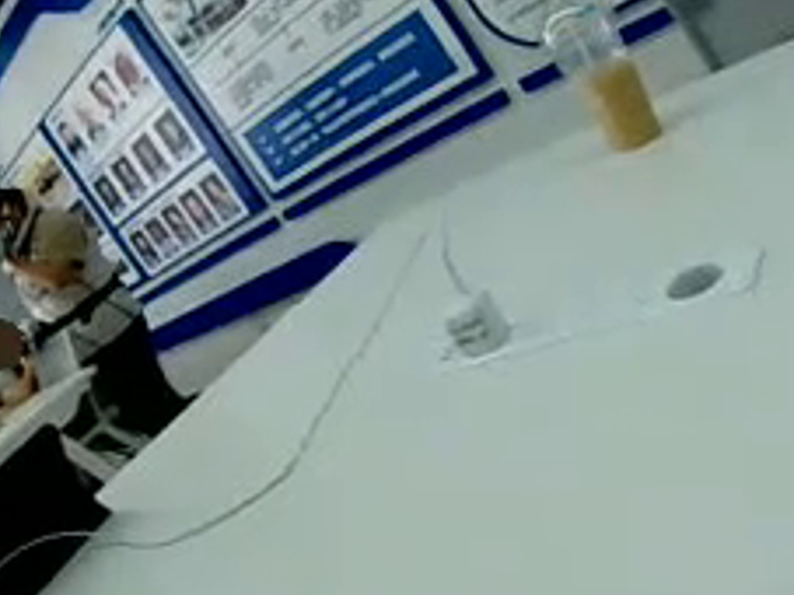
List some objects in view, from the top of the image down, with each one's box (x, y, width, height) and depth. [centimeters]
- white power plug: [444, 290, 67, 67]; 52.7 cm
- gray chair: [66, 388, 84, 74]; 240.4 cm

